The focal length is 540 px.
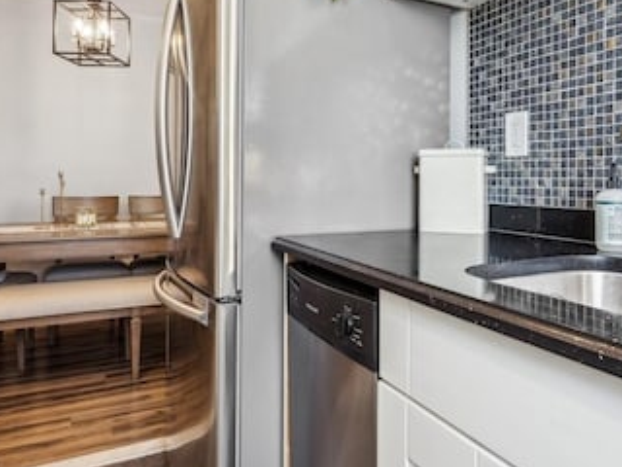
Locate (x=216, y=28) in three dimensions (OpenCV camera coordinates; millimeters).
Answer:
(-241, -536, 1376)

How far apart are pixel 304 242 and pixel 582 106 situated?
2.62ft

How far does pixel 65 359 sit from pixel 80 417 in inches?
35.4

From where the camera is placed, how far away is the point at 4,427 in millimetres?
2549

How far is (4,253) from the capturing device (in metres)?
2.94

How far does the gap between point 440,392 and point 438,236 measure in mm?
673

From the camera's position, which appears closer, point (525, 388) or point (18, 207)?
point (525, 388)

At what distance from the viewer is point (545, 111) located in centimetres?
142

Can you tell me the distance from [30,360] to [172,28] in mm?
2524

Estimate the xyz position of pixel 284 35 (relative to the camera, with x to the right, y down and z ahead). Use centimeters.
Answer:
(-7, -54, 143)

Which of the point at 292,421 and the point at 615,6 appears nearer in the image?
the point at 615,6

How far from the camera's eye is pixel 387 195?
1634mm

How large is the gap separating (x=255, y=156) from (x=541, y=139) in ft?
2.61

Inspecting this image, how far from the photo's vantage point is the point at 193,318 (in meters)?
1.56

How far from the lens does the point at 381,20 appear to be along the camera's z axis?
1.57m

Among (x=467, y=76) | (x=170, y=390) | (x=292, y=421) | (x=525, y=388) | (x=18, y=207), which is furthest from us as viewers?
(x=18, y=207)

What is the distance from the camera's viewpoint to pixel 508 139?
156 cm

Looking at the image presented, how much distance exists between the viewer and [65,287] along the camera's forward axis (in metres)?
2.98

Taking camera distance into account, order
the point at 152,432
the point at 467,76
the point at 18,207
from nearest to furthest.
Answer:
the point at 467,76, the point at 152,432, the point at 18,207

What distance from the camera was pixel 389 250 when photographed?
123 cm

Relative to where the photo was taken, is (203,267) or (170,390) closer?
(203,267)

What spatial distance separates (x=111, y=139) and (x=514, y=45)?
417cm

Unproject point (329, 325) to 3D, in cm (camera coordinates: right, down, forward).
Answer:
(5, 19, 121)
